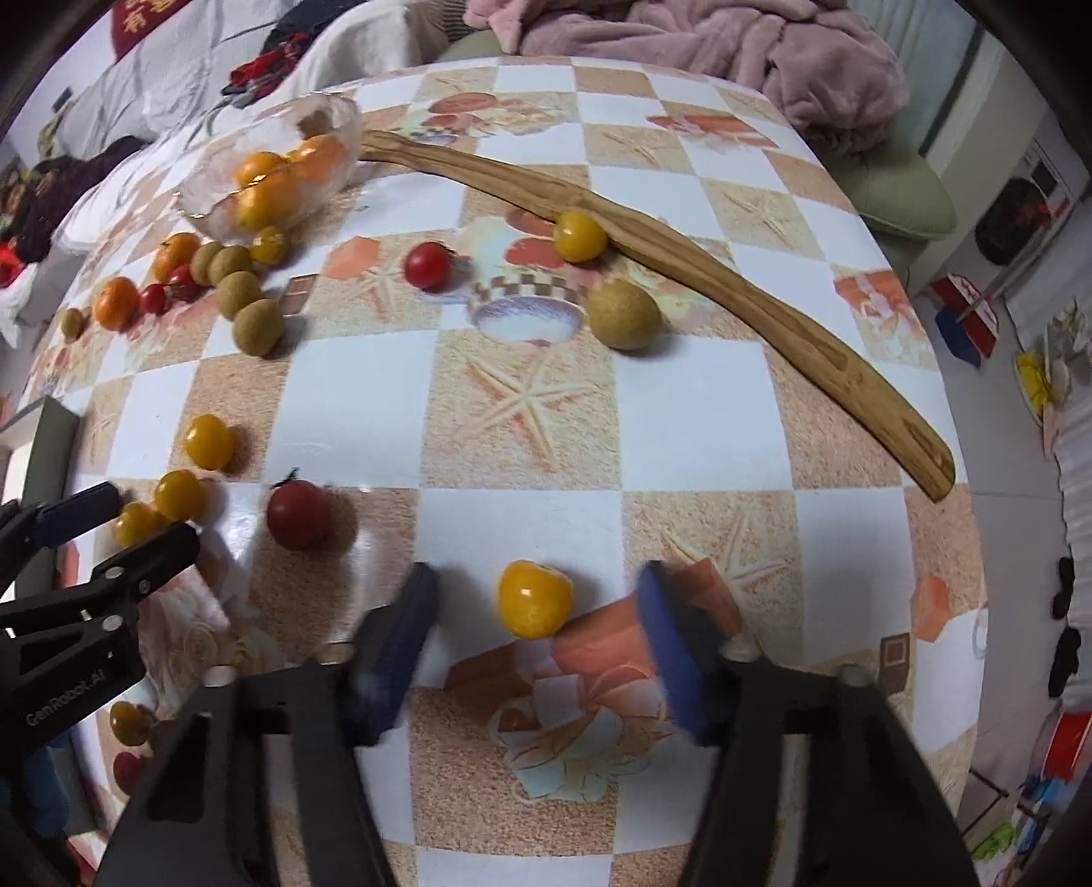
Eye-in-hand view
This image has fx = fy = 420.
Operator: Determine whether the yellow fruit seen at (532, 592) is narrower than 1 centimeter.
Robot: no
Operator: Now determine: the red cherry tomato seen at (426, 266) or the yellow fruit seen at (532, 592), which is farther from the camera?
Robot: the red cherry tomato
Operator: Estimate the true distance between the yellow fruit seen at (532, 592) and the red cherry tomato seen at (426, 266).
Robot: roughly 12.9 centimeters
